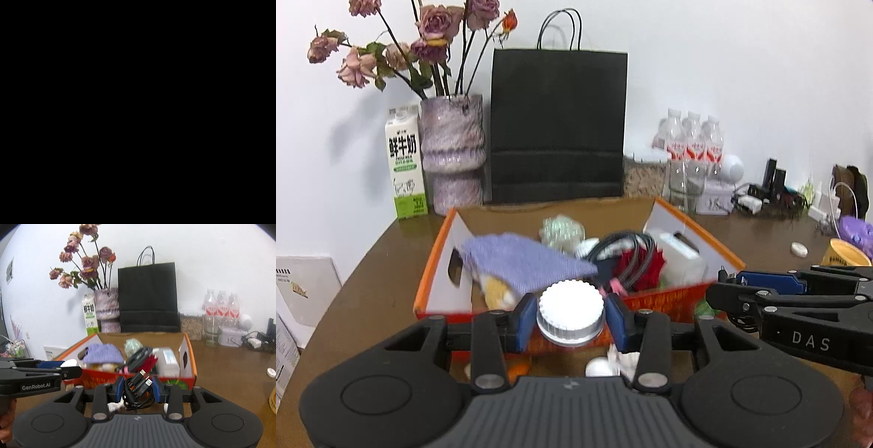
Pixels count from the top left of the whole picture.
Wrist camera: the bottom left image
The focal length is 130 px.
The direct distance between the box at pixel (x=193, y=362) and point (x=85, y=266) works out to 51.1 cm.
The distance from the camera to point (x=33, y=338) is 112.1 cm.
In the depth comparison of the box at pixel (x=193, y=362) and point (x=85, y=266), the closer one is the box at pixel (x=193, y=362).
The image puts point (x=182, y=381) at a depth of 20.9 cm.
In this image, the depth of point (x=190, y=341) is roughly 51.0 cm.
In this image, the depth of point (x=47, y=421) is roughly 4.2 cm.
